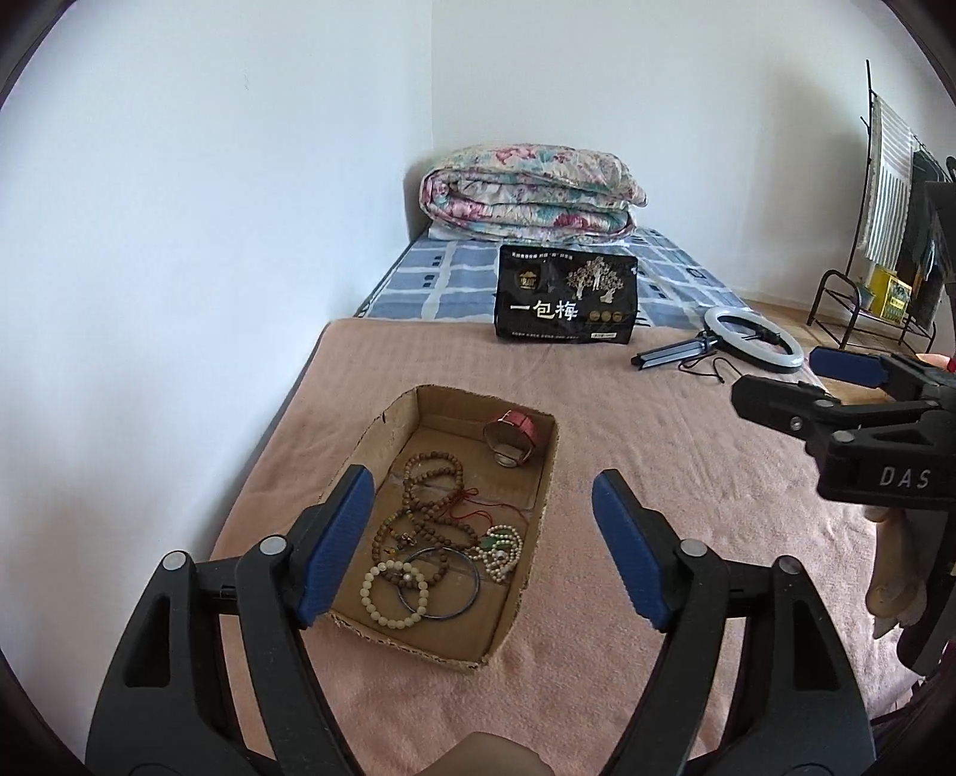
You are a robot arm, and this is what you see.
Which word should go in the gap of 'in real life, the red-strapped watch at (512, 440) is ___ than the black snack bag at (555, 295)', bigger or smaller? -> Smaller.
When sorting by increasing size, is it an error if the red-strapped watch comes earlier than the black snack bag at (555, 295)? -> No.
